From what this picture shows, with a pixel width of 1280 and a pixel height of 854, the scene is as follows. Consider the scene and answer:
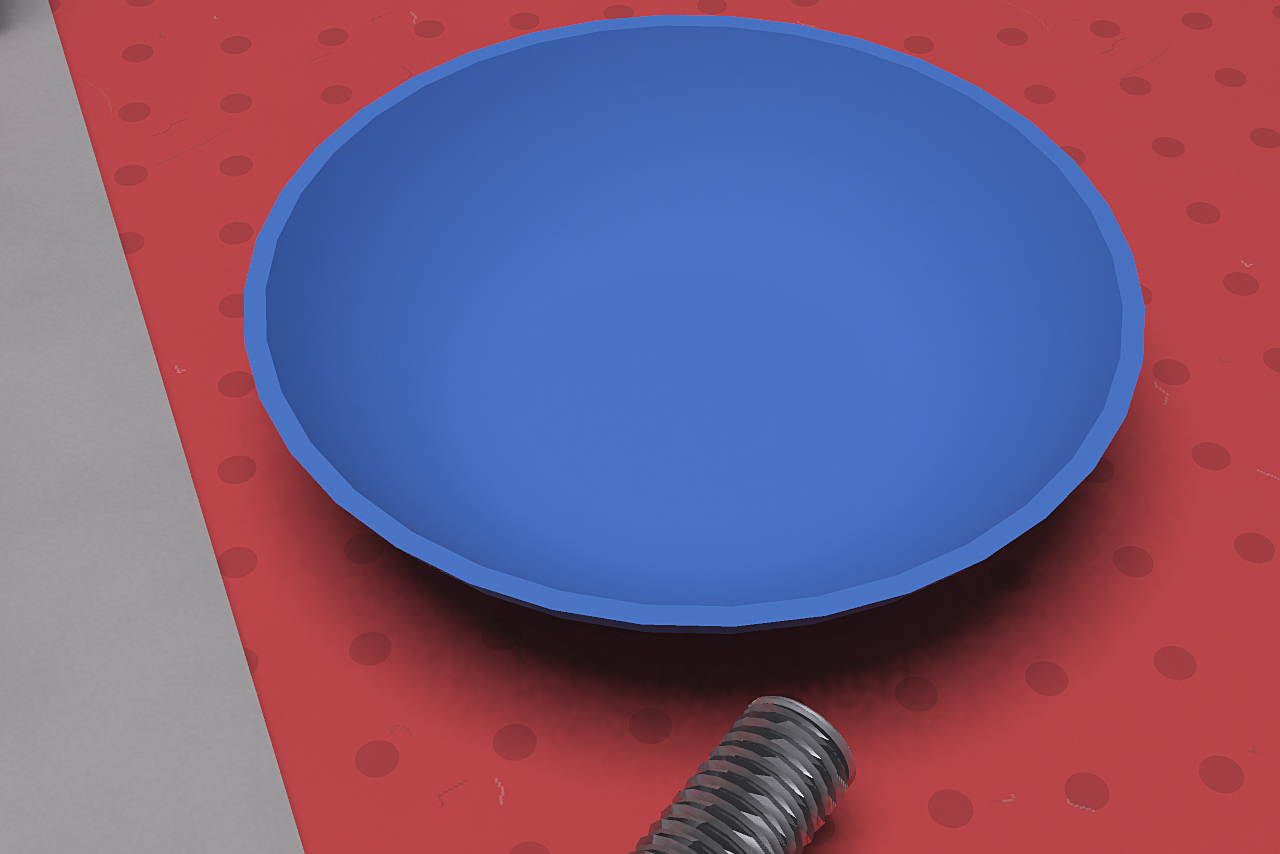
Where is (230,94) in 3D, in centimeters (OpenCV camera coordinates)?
(-7.3, -5.9, 34.5)

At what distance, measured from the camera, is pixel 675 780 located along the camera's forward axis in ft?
0.807

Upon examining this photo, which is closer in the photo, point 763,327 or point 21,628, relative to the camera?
point 21,628

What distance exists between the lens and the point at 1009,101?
344 millimetres

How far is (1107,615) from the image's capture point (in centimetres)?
26.4

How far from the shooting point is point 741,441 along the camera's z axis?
0.922ft

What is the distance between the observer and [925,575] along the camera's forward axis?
0.764 feet

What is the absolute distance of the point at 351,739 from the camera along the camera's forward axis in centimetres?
25.0

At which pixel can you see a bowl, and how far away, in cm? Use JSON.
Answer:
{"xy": [694, 322], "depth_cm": 29.8}

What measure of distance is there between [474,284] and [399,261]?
0.042 feet

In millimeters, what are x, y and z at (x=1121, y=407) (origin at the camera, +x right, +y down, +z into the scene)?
(63, -3, 252)

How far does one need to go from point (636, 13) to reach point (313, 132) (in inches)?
2.63

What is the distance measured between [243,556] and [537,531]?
0.137 feet

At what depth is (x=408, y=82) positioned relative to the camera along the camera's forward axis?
0.300 metres

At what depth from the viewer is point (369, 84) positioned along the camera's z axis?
34.7 cm

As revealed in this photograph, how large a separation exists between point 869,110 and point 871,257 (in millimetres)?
24

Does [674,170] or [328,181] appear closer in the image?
[328,181]

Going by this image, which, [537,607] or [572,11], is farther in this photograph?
[572,11]
